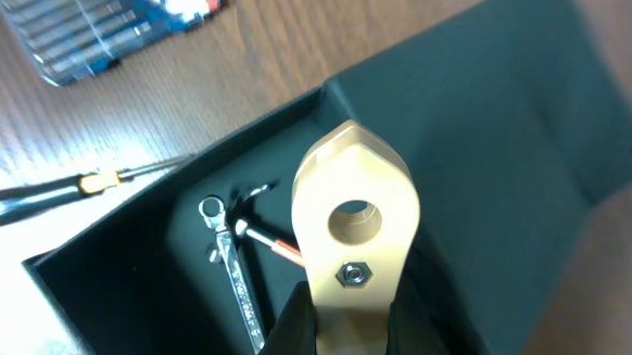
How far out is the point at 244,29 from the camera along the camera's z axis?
264 mm

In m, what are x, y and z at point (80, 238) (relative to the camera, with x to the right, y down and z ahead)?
(-0.123, 0.032, 0.186)

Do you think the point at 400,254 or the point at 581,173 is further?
the point at 581,173

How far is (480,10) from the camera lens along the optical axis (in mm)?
275

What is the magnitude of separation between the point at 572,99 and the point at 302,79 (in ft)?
0.752

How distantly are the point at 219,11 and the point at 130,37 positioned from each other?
0.065m

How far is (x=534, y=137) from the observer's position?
283 millimetres

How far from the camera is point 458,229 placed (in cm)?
22.2

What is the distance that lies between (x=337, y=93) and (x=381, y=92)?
0.107 ft

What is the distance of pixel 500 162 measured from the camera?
26.1 cm

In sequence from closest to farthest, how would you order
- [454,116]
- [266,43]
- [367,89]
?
[367,89] → [454,116] → [266,43]

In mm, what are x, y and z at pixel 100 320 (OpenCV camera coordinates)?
(-124, 83, 204)

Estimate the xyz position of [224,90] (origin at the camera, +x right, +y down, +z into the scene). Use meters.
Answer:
(-0.068, -0.064, 0.263)

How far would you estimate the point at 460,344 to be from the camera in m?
0.222

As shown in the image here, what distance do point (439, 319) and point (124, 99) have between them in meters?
0.267

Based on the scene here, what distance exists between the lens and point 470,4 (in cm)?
28.3

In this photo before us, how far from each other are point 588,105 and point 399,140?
0.668 feet

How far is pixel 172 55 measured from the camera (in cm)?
25.9

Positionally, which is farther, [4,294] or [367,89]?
[4,294]

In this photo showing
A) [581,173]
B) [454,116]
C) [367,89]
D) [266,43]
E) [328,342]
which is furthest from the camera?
[581,173]

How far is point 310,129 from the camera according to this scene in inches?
10.56

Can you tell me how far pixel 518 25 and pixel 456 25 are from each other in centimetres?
6.9

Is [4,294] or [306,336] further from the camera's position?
[4,294]
